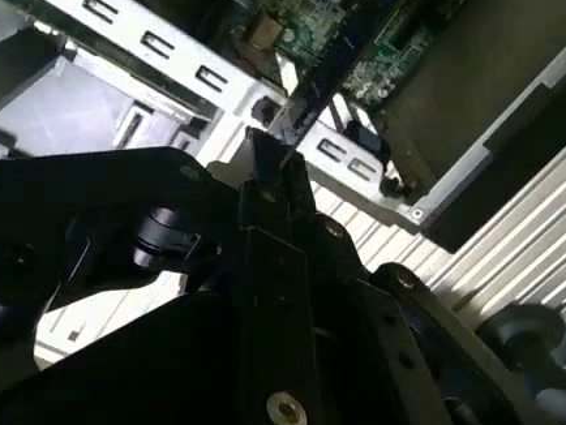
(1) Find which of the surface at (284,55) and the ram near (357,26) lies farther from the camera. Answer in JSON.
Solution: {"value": "surface at (284,55)"}
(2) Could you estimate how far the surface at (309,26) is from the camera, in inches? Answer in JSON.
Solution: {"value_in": 12.9}
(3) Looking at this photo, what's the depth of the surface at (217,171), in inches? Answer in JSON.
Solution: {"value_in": 5.1}
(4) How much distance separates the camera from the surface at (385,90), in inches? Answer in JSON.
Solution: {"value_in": 13.9}
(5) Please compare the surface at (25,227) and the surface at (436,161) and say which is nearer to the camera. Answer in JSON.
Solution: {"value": "surface at (25,227)"}
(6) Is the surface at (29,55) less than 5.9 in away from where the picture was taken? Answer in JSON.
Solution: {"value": false}
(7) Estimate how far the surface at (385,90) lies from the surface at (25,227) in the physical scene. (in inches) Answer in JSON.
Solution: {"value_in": 12.2}
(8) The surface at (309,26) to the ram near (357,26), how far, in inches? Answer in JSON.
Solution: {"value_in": 7.7}
